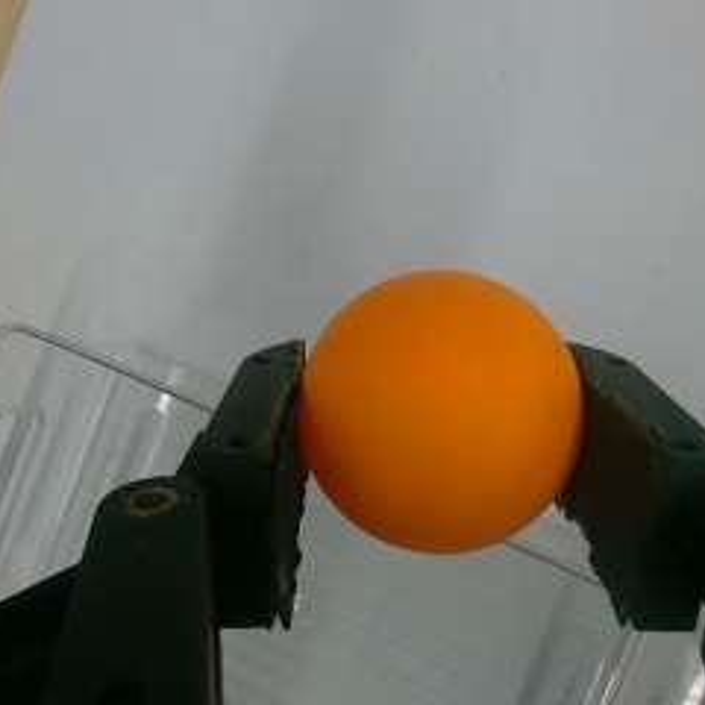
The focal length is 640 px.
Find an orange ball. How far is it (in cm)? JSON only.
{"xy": [442, 398], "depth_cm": 7.2}
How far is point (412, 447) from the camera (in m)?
0.073
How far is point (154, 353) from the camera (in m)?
0.306
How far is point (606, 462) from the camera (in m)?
0.074
